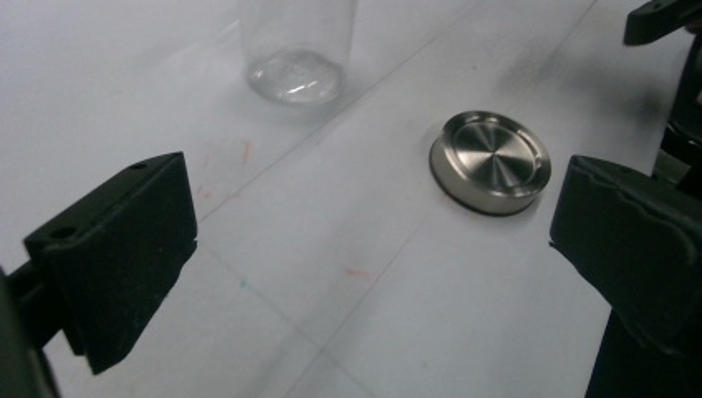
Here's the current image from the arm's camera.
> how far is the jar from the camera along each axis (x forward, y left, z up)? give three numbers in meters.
(0.253, 0.038, 0.105)
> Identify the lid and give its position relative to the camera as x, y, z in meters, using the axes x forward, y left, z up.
(0.219, -0.088, 0.022)
